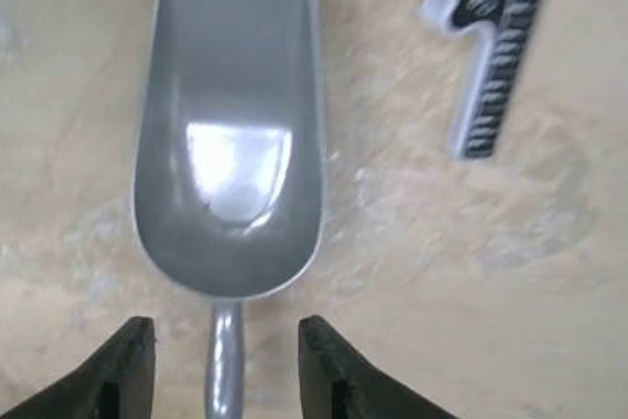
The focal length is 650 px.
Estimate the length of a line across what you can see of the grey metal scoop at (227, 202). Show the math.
True size ≈ 7.8 cm
Edge pixels: (133, 202), (322, 202)
Apparent size = 322 − 133 = 189 px
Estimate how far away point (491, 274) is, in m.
0.318
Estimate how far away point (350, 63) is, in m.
0.274
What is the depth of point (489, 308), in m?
0.328
